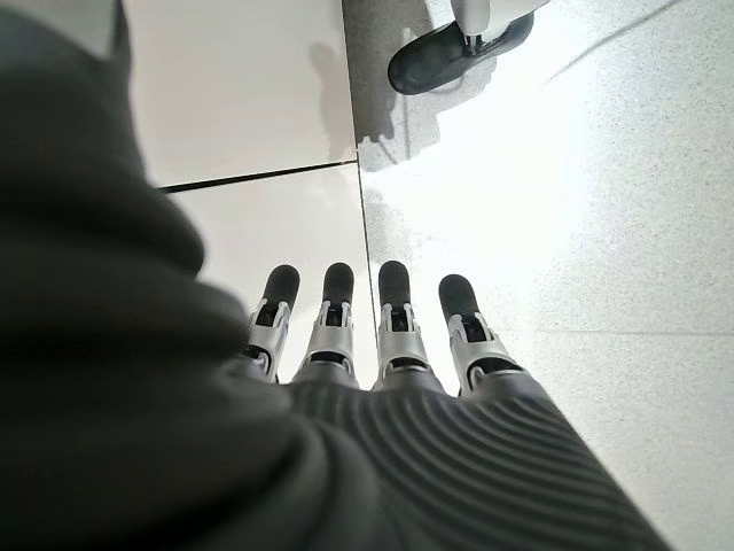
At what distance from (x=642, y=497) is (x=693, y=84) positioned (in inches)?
25.15

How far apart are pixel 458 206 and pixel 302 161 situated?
26.3 centimetres

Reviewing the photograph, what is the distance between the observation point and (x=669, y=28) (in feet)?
1.263

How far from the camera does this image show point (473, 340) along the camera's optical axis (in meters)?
0.096

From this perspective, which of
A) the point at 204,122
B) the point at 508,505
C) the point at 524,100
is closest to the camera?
the point at 508,505

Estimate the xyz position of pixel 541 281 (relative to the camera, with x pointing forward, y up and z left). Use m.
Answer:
(0.504, -0.005, -0.300)

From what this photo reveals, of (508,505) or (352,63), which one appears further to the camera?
(352,63)

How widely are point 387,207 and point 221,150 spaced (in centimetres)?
33.1

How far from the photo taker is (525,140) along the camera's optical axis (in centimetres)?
45.4

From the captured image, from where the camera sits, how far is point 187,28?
192mm

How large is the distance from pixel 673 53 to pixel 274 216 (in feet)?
1.672

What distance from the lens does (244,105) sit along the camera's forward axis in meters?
0.244

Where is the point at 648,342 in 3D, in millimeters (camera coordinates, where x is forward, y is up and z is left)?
(499, -94, -455)

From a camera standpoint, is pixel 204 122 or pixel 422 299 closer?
pixel 204 122

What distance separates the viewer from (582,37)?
0.410m

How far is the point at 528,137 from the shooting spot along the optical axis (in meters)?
0.453

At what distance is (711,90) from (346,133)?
1.433 feet

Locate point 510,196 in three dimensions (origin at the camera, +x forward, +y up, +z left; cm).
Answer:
(47.8, 11.3, -24.1)

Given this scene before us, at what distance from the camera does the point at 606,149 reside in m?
0.440

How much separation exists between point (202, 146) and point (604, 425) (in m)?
0.693

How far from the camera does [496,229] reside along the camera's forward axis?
495mm

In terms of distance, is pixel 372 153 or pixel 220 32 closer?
pixel 220 32

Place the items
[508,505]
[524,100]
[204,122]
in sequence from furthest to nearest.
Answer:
[524,100]
[204,122]
[508,505]
